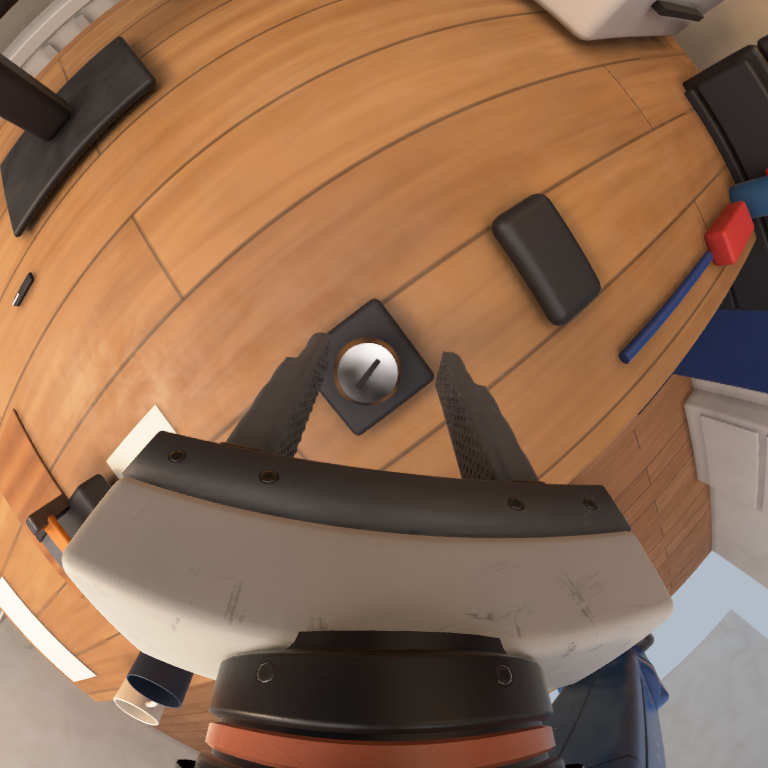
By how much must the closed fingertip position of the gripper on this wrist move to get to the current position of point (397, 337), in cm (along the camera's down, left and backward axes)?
(-2.3, -1.1, -6.3)

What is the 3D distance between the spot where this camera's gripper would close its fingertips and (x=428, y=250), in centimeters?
13.1

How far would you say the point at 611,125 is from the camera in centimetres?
26.8

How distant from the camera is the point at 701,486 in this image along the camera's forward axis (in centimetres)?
133.5

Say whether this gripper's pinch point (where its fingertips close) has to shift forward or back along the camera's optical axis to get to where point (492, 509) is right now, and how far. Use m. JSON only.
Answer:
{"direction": "back", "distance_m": 0.136}

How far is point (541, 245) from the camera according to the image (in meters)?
0.259

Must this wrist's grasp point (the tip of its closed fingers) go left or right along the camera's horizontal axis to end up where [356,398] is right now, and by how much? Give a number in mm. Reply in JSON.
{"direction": "left", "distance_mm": 21}

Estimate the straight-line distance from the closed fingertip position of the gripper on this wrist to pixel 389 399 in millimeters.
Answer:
76

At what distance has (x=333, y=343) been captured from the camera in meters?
0.267

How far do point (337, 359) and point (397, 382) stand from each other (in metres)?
0.048

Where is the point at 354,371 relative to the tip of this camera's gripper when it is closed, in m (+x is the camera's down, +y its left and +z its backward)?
(0.006, 0.022, -0.036)

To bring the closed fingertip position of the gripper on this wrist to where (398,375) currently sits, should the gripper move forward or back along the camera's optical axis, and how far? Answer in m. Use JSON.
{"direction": "forward", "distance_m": 0.042}

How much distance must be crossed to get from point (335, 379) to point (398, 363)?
1.90 inches

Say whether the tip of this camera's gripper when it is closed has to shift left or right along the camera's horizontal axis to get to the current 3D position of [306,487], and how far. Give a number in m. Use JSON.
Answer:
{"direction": "left", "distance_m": 0.017}

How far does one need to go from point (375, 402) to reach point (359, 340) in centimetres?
4.8

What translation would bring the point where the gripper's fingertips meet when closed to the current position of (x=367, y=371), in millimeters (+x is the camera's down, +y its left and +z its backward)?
(6, 12, -32)

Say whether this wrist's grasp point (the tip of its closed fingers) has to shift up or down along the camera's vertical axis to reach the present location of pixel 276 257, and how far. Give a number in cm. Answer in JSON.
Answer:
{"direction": "up", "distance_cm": 9.5}

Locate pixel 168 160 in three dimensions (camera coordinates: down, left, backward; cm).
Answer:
(-22.7, 21.9, -23.9)

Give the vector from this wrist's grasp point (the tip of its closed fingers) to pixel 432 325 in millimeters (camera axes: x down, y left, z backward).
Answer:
(-36, -42, -82)

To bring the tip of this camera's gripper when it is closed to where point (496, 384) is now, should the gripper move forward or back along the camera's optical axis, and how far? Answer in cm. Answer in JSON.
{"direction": "forward", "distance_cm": 9.6}
